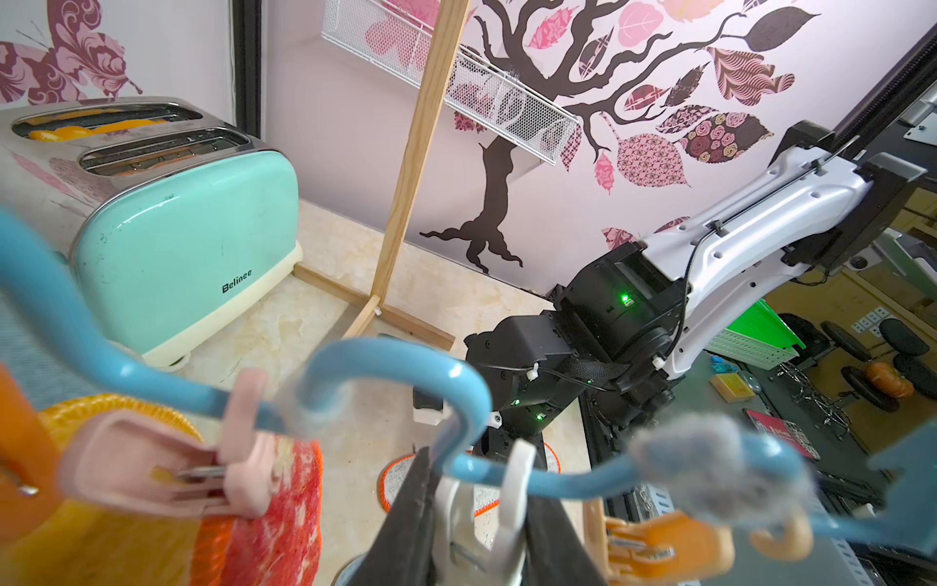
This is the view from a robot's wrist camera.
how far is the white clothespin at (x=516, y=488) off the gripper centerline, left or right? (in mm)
right: 10 millimetres
